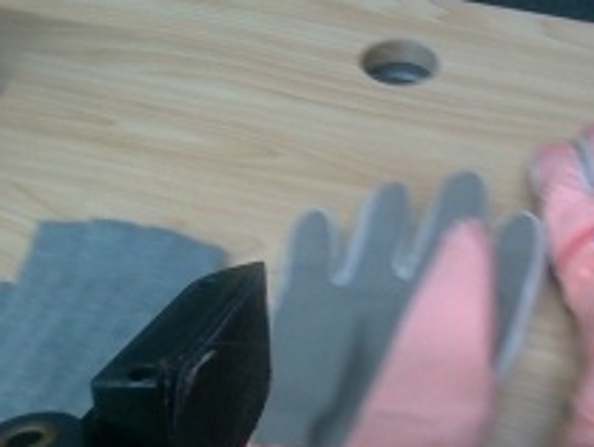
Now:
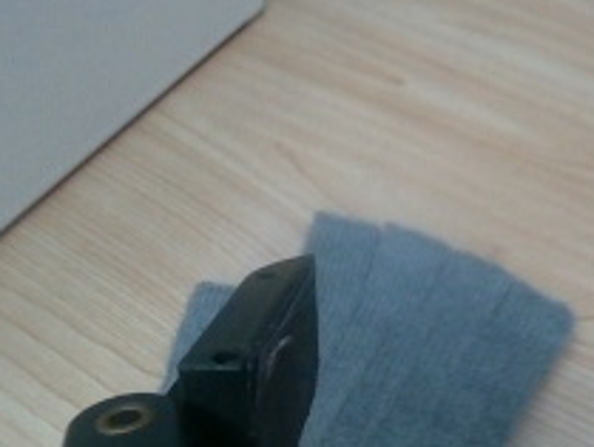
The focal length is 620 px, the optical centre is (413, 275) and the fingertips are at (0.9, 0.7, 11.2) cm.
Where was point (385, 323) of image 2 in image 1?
[85, 282]
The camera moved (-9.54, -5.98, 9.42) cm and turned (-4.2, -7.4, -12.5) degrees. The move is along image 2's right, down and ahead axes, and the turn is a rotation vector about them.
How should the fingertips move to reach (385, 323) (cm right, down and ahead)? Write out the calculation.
Same point in image 1: (85, 282)
Lens distortion: small
Corrected for the turn = (85, 282) rotated by (4.2, 7.4, 12.5) degrees = (190, 178)
Parallax in x = 190 - 385 = -195 px
Pixels from centre = 190 - 413 = -223 px
Depth = (focal length * move right - pixels from centre * move ahead) / parallax = (620 * (-9.54) - (-223) * 9.42) / (-195) = (-5914.8 - (-2100.66)) / (-195) = -3814.14 / (-195) = 19.6 cm
Right of the camera = (x - centre x) * depth / focal length = (385 - 413) * 19.6 / 620 = -0.9 cm
Down from the camera = (y - centre y) * depth / focal length = (323 - 275) * 19.6 / 620 = 1.5 cm
From the fingertips = (right, down, depth) - fingertips = (-0.9, 1.5, 19.6) - (0.9, 0.7, 11.2) = (-1.8, 0.8, 8.4) cm
Is that point where the fingertips would close? no
